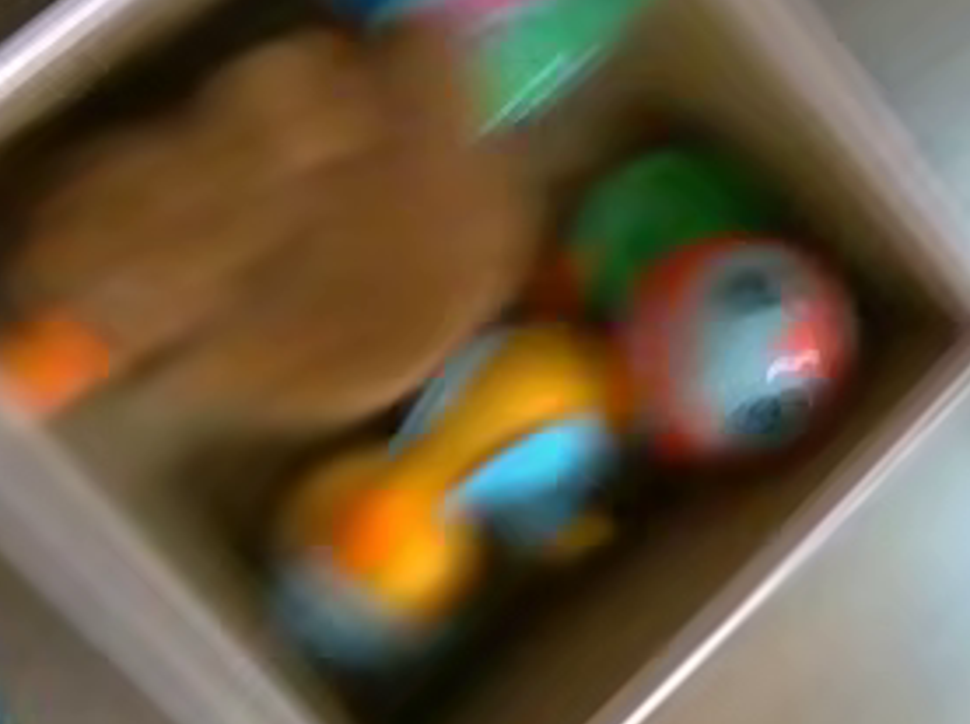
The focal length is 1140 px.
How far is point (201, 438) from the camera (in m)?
0.312
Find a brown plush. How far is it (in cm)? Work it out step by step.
Position in the image: (281, 239)
Endpoints: (107, 347), (480, 138)
Span in the image = √((480 − 107)² + (347 − 138)²) = 428 px
Real span ≈ 9.3 cm
Distance = focal length × real span ÷ span in the image = 1140 × 9.3 ÷ 428 = 24.8 cm
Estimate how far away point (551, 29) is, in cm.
28.2
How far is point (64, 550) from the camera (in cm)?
22.2
